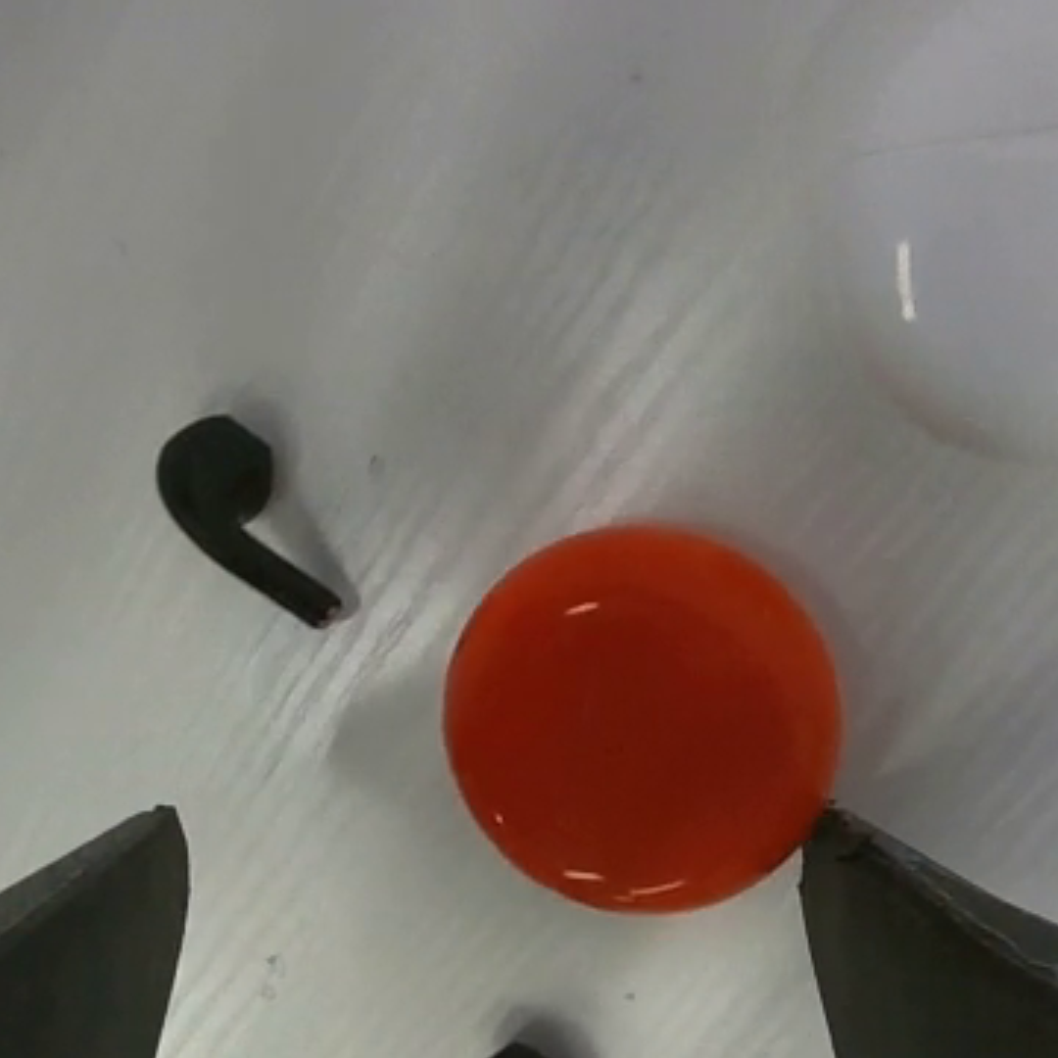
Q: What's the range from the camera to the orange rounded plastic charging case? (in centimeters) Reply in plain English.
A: Looks like 13.7 centimetres.
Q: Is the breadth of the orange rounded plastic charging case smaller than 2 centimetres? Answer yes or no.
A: no
